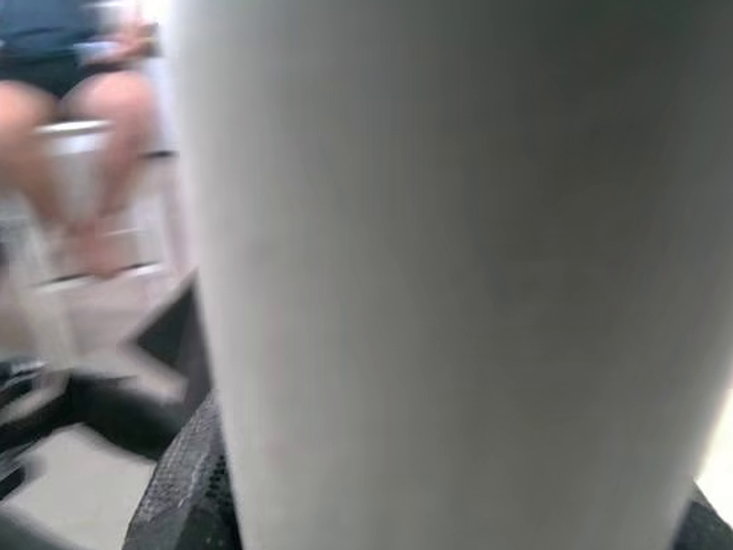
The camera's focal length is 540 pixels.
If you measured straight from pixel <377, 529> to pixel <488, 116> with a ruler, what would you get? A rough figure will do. ~5 centimeters
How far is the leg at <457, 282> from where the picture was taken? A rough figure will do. ~5 centimeters
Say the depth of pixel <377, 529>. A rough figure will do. ~6 centimeters
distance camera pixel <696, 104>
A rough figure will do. ~4 centimeters
